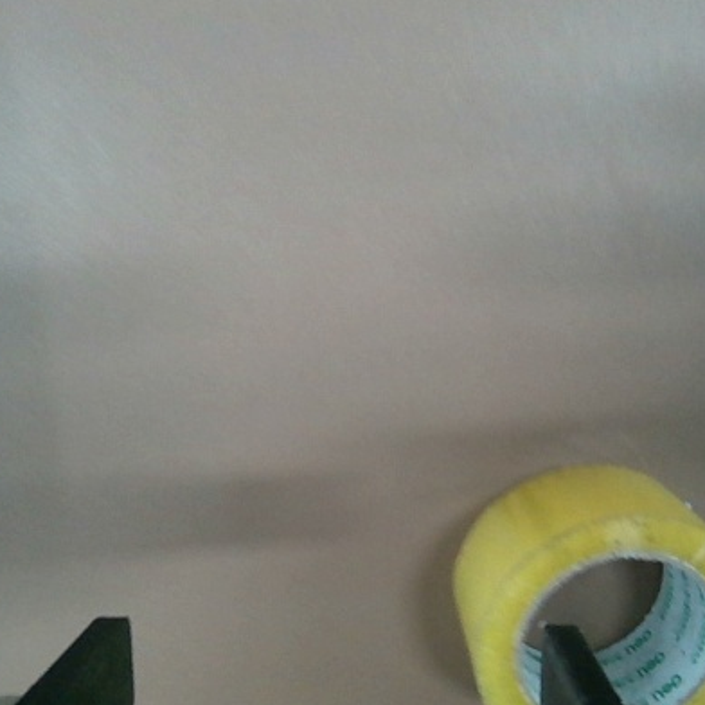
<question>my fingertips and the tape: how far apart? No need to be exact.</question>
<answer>approximately 0.12 m</answer>
